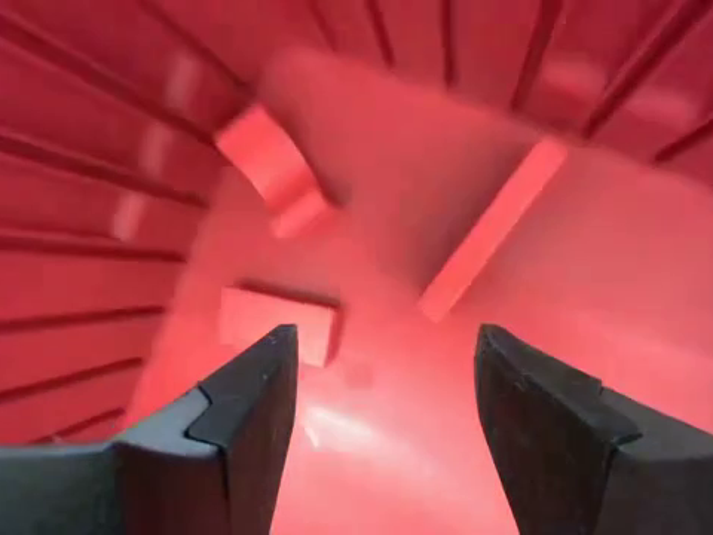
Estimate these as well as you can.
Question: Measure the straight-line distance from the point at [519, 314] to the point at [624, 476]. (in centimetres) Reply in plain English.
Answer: My estimate is 18.2cm.

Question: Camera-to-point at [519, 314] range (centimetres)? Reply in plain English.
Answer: 23.3cm.

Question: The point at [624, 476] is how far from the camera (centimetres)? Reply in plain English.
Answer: Roughly 5.7cm.

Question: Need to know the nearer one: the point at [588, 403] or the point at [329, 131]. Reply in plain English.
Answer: The point at [588, 403], I think.

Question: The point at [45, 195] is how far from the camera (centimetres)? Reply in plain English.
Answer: About 16.9cm from the camera.

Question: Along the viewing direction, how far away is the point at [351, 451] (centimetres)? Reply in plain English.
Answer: Roughly 25.0cm from the viewpoint.

